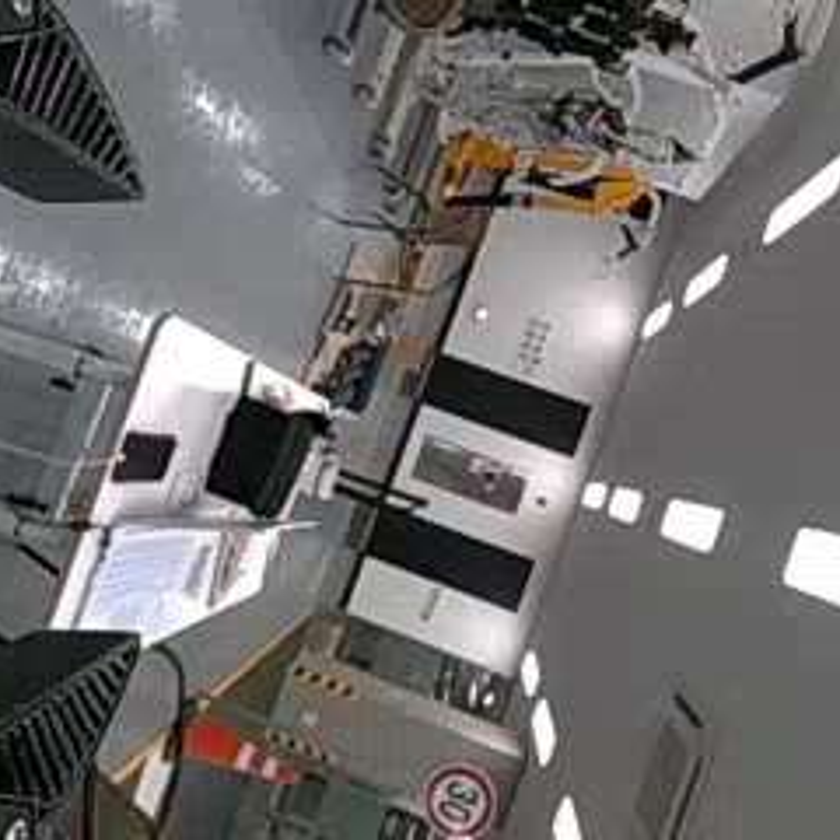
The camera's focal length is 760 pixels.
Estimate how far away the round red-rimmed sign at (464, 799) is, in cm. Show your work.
True span ≈ 44.5 cm
Endpoints: (425, 799), (495, 799)
Apparent span = 495 − 425 = 70 px
Distance = focal length × true span / apparent span = 760 × 44.5 / 70 = 483.1 cm
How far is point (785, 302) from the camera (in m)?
4.755
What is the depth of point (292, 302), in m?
3.808
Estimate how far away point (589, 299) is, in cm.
912.5
